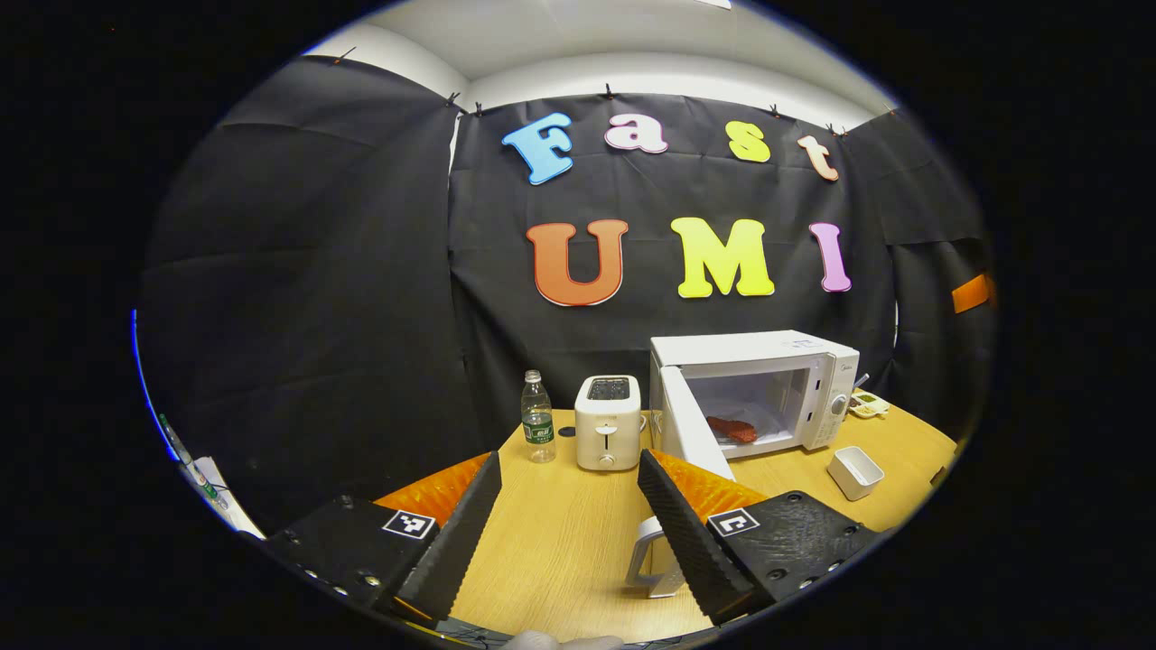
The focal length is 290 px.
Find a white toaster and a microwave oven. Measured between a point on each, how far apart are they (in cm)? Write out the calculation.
White toaster: pixel (608, 403), depth ~ 47.8 cm
Microwave oven: pixel (769, 380), depth ~ 54.6 cm
Offset in the image plane ~ 39.0 cm
Depth offset = 54.6 - 47.8 = 6.8 cm
Straight-line distance = sqrt(offset in the image plane**2 + depth offset**2) = sqrt(39.0**2 + 6.8**2) = 39.6 cm
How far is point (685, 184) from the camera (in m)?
0.787
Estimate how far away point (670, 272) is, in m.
0.816
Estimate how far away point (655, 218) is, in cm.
80.8
